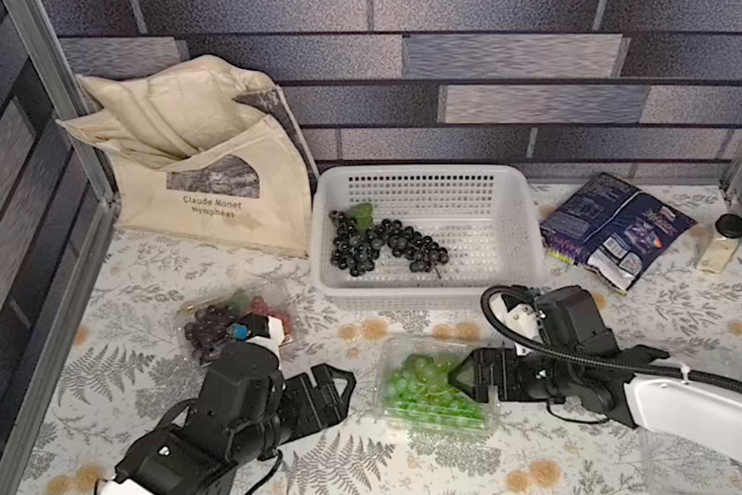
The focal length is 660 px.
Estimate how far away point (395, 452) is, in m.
0.915
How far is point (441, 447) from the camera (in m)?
0.915
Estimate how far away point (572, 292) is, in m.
0.746
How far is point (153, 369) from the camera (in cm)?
99.5
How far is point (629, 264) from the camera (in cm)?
107.8
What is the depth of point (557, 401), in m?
0.789
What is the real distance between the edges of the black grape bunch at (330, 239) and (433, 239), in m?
0.178
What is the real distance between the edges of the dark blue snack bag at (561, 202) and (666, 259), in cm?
19.7
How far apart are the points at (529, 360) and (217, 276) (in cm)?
55.5
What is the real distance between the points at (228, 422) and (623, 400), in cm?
38.4
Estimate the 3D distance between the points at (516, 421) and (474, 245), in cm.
32.5
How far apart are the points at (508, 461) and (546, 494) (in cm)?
6.4
